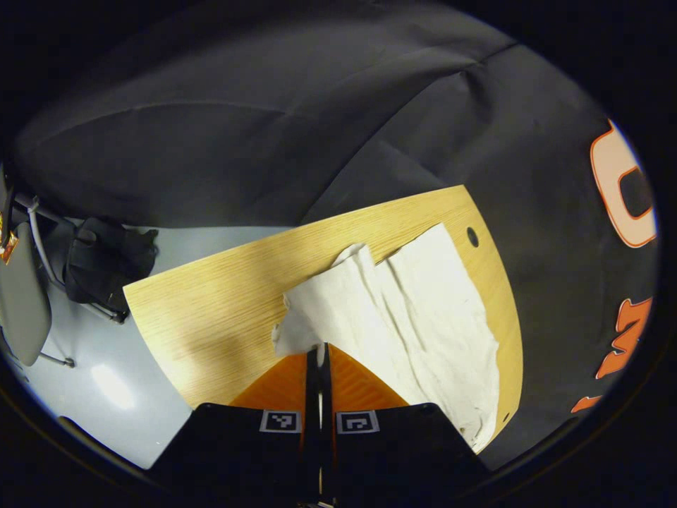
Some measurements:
Next, the distance between the wooden table @ (220, 310) and the point at (221, 273). Give it in cm.
About 4.3 centimetres

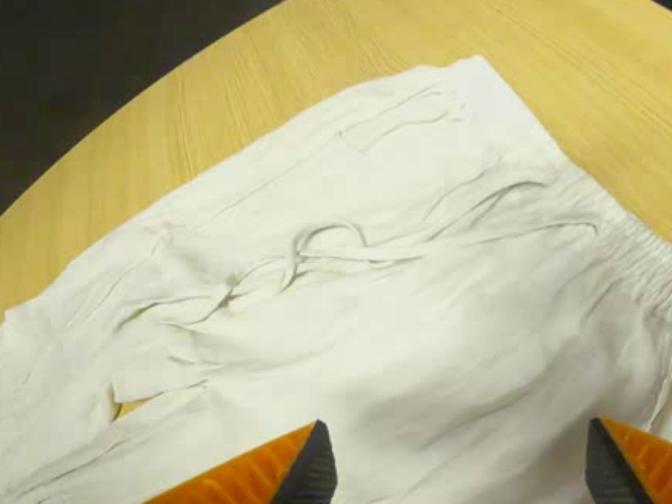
Next, the distance between the trousers @ (383, 303) and the point at (488, 222). Give it in cm.
About 7.9 centimetres

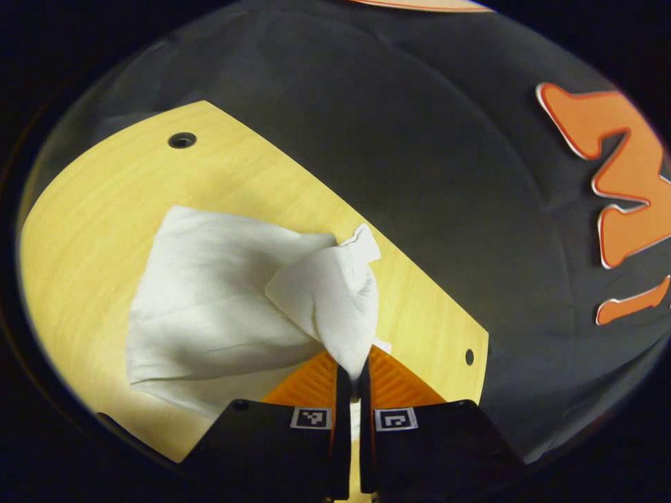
Next, the distance between the point at (215, 293) and the point at (408, 154). Give it in cm.
About 28.8 centimetres

